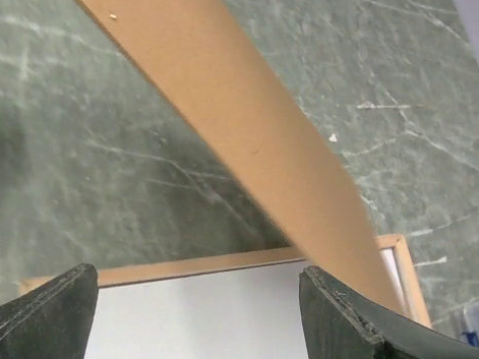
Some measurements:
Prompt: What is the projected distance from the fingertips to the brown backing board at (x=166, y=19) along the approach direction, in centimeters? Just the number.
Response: 14

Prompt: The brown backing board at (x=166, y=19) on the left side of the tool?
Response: yep

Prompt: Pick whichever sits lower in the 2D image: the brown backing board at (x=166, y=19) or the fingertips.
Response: the fingertips

